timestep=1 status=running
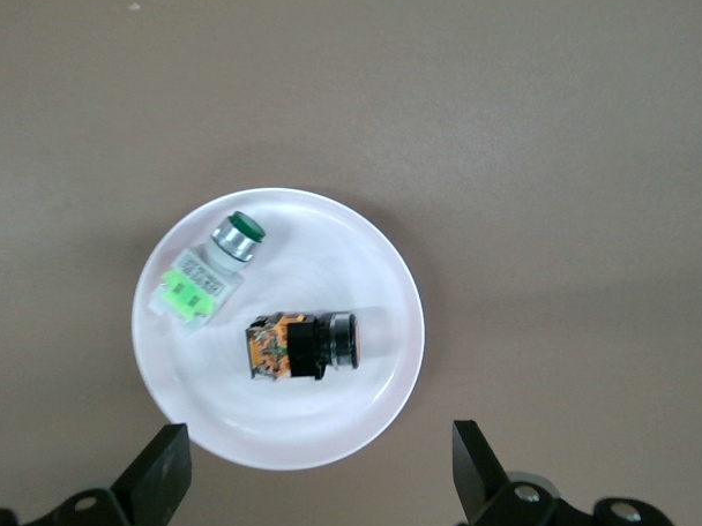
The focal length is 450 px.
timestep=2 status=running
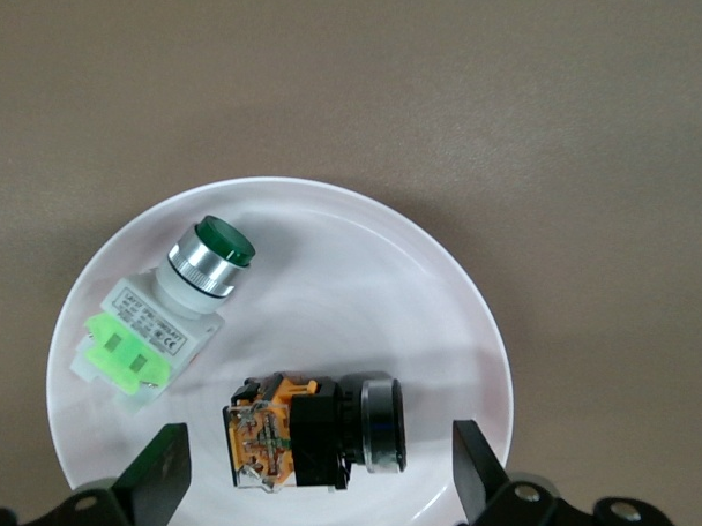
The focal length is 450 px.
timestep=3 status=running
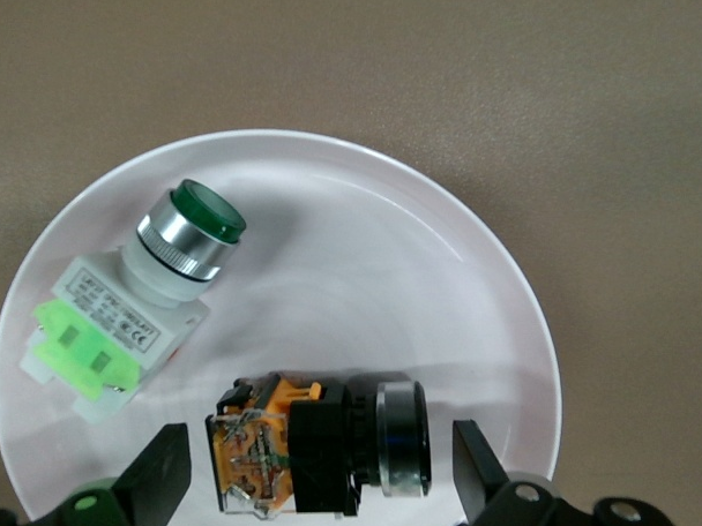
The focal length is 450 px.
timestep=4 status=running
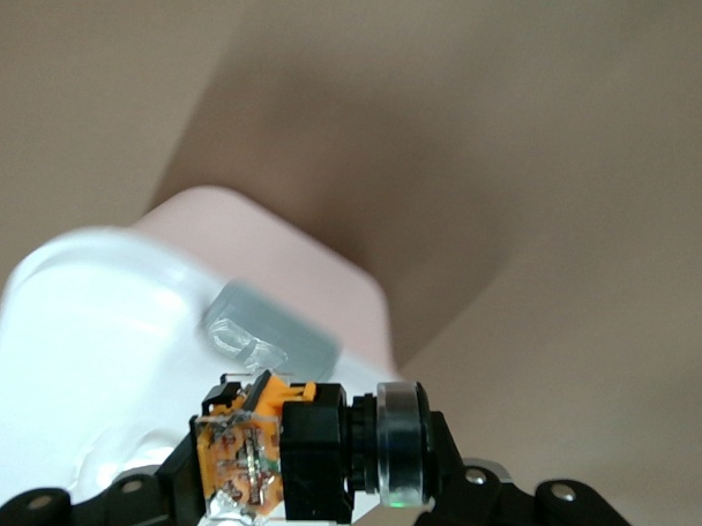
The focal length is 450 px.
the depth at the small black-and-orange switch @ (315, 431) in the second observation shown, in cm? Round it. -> 16 centimetres
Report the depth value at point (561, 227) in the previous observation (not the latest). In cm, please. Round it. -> 15 centimetres
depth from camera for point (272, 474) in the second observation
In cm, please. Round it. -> 17 centimetres
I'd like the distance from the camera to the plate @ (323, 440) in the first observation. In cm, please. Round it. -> 30 centimetres
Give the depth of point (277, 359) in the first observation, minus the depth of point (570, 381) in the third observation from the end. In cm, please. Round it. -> 9 centimetres
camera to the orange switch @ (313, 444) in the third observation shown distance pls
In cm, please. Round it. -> 13 centimetres
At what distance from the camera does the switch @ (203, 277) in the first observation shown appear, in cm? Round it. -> 26 centimetres
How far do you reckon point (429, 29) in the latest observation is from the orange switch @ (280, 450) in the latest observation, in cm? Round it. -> 26 centimetres
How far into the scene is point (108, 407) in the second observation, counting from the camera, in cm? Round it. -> 19 centimetres
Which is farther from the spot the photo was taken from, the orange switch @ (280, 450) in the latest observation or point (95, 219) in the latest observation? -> Point (95, 219) in the latest observation
